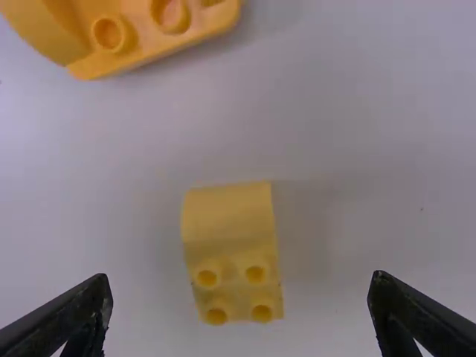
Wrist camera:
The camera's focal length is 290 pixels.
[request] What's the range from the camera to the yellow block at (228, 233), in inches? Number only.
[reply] 3.8
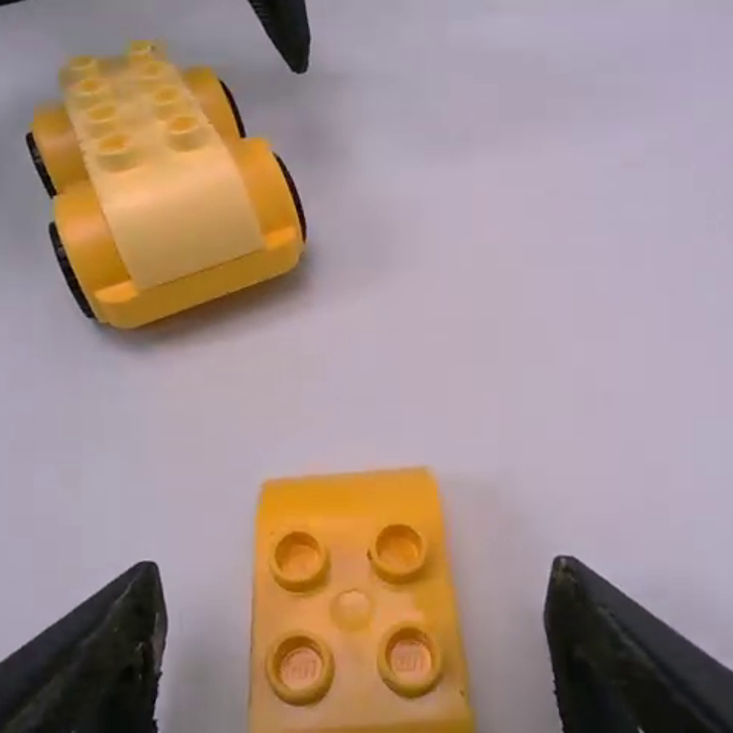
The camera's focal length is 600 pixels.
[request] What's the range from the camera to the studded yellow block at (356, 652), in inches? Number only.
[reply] 3.6
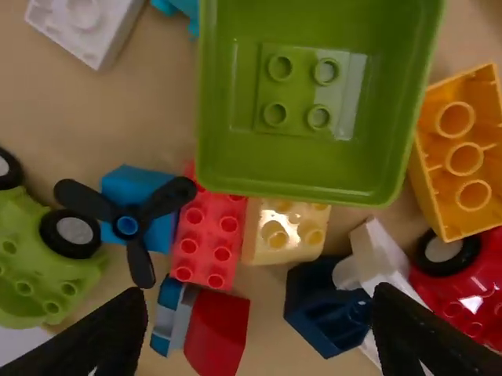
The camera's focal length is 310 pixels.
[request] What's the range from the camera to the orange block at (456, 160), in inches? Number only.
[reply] 4.8
